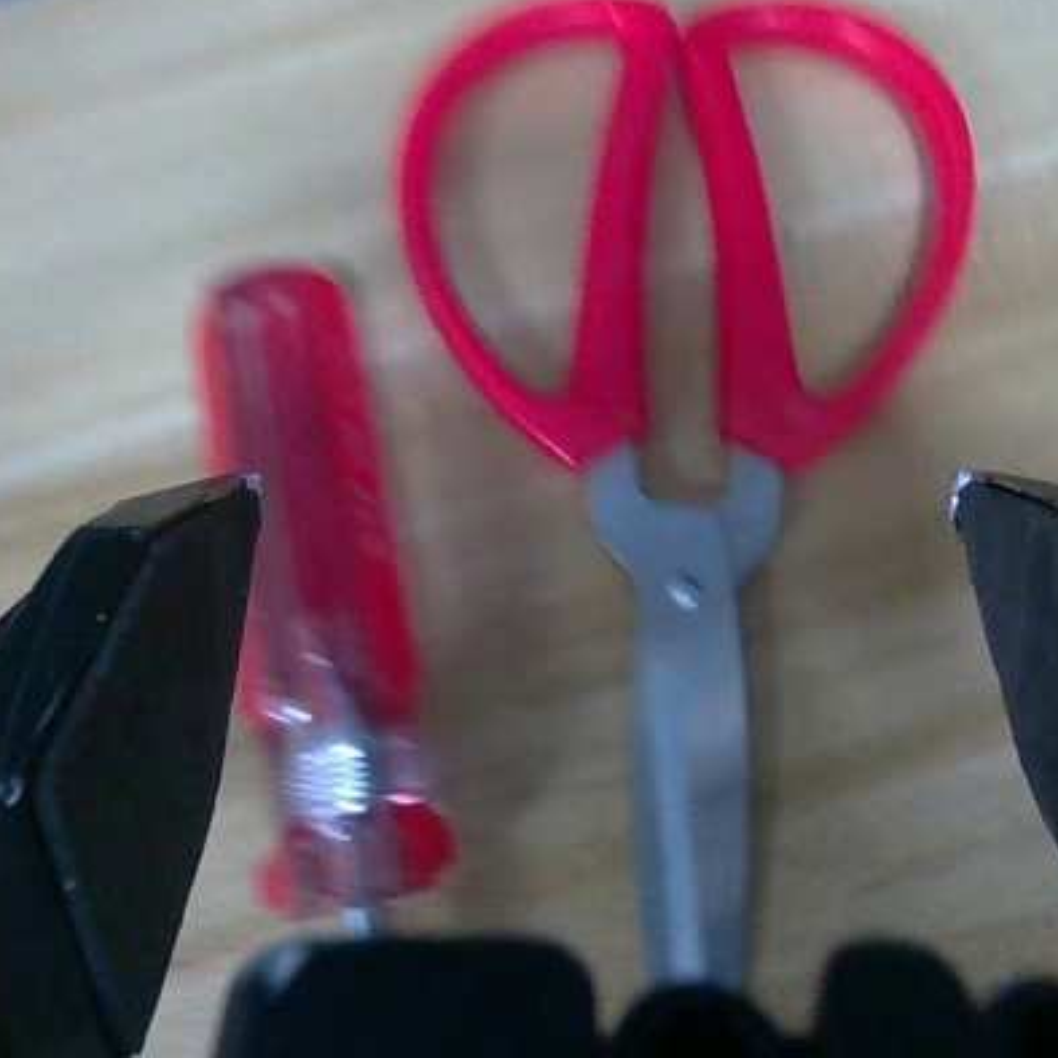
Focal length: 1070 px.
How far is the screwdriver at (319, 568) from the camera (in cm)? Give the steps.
Real size ≈ 8.7 cm
Edges: (282, 267), (363, 912)
Size in the image = sqrt((363 - 282)^2 + (912 - 267)^2) = 650 px
Distance from the camera = focal length * real size / size in the image = 1070 * 8.7 / 650 = 14.3 cm
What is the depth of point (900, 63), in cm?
16.9
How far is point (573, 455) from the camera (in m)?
0.149
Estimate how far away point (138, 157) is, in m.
0.181
